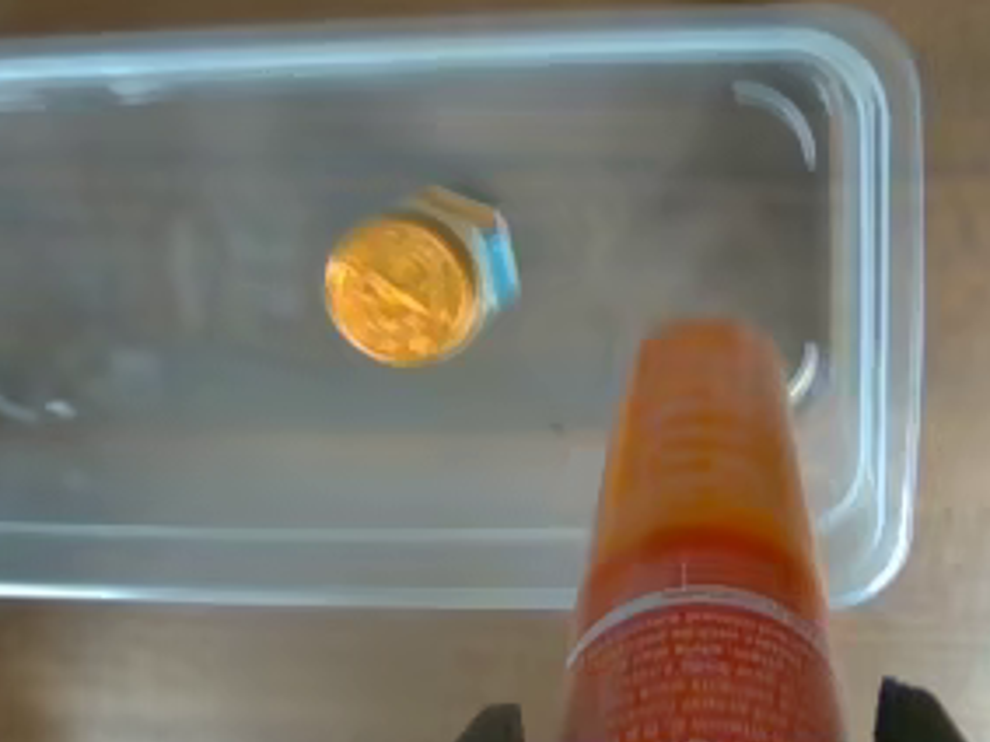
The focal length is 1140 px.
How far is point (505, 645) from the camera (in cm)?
38.8
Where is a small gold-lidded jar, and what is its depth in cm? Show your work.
Location: (425, 281)
Endpoints: (336, 327), (506, 237)
Size in the image = √((506 - 336)² + (327 - 237)²) = 192 px
Physical size ≈ 5.5 cm
Depth = focal length × physical size / size in the image = 1140 × 5.5 / 192 = 32.7 cm
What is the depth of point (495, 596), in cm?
38.3
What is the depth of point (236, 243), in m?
0.360
